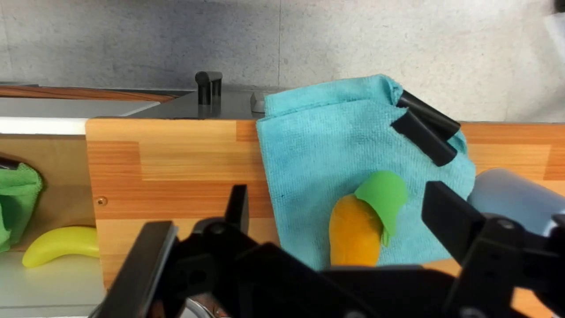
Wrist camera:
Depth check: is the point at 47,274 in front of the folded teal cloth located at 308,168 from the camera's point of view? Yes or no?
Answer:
no
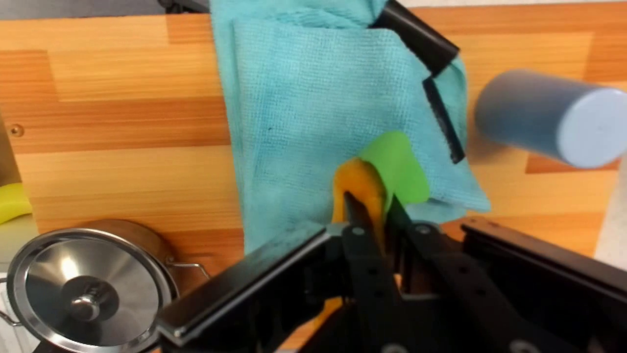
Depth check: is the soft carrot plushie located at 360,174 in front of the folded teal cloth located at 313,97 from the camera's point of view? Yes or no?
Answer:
yes
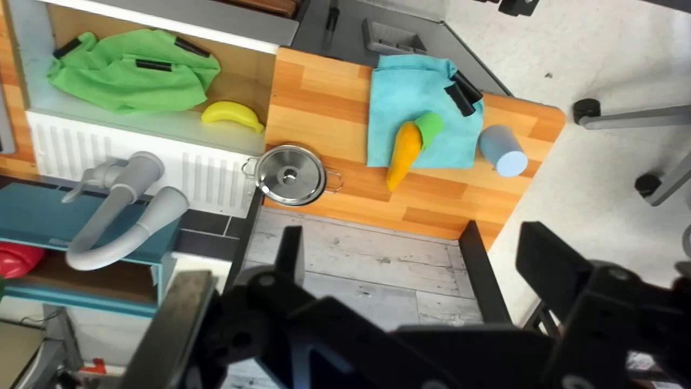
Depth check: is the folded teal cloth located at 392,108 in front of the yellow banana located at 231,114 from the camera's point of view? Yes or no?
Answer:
yes
